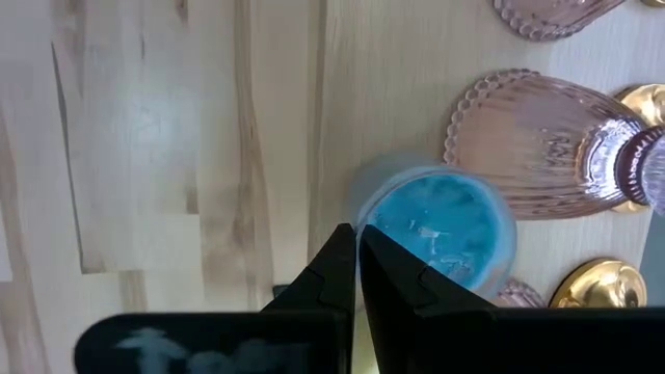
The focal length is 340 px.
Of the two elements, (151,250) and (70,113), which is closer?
(70,113)

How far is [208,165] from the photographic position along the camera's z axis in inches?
10.54

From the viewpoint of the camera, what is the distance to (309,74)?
27.4cm

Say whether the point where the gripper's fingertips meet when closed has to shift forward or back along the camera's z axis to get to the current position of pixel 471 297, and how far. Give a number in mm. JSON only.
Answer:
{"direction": "back", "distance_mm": 45}

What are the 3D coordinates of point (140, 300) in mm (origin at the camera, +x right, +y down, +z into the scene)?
(-155, 93, 274)

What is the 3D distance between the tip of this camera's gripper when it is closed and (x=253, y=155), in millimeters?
187

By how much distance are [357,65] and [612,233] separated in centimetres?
17.3

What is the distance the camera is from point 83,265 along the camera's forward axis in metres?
0.26

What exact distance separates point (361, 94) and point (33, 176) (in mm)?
237

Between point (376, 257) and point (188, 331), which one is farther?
point (376, 257)

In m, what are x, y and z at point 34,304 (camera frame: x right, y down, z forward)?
(-0.225, 0.089, 0.255)

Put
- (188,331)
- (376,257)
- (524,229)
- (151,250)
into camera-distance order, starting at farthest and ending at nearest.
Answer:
(151,250) > (524,229) > (376,257) > (188,331)

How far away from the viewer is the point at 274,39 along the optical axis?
26.2 centimetres

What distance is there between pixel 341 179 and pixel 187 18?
16.6 centimetres

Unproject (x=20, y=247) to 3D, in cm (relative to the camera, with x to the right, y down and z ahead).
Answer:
(-22.7, 4.4, 24.5)

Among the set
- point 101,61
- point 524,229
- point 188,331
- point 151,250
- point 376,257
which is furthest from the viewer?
point 151,250

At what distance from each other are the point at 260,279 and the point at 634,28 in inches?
11.57

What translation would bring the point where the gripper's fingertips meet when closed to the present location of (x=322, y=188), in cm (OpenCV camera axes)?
(-1.8, -1.7, 18.6)

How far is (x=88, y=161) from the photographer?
0.25 metres

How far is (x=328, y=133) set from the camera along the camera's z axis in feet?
0.87

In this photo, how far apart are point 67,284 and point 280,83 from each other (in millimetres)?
226

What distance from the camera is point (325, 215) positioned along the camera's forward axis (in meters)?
0.30

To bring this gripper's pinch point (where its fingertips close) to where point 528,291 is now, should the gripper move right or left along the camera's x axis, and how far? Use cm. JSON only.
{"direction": "right", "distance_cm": 9.3}

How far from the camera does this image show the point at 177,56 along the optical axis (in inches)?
9.73

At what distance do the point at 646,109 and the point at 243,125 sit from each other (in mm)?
248

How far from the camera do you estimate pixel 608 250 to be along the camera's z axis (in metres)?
0.19

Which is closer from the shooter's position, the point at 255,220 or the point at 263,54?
the point at 263,54
